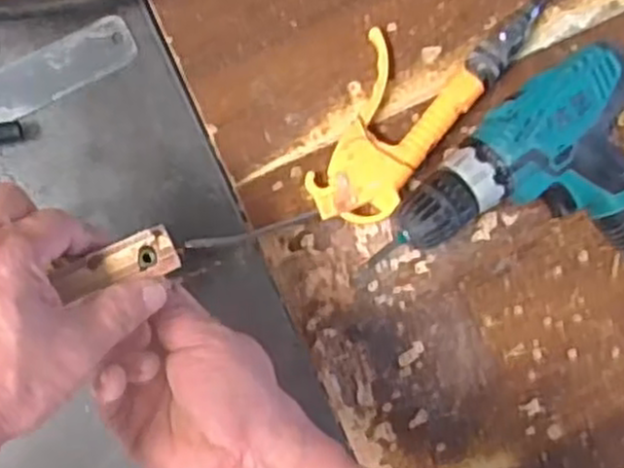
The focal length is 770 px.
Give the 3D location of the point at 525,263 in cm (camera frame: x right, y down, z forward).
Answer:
(15.5, 2.3, 58.6)

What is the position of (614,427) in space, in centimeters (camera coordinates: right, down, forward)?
(22.5, 14.6, 59.2)

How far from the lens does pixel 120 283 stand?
15.03 inches

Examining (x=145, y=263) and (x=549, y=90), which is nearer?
(x=145, y=263)

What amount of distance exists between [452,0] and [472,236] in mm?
170

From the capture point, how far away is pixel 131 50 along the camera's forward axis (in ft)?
1.763

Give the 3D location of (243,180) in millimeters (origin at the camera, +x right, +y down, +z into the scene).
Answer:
(-49, -36, 545)

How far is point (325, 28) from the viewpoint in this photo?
0.567 metres

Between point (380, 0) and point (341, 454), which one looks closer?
point (341, 454)

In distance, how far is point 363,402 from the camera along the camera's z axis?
0.553 meters

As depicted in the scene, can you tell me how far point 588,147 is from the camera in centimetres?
55.7

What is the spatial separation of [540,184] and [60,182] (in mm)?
326

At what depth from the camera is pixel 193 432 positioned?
0.401 meters

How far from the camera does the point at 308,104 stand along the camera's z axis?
560mm

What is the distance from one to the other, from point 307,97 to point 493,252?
0.575 ft

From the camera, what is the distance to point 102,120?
53.0 centimetres

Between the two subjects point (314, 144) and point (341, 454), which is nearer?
point (341, 454)

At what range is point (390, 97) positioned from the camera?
0.569 m

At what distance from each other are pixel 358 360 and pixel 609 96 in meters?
0.245

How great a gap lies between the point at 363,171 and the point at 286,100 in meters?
0.076

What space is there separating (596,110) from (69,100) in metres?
0.356
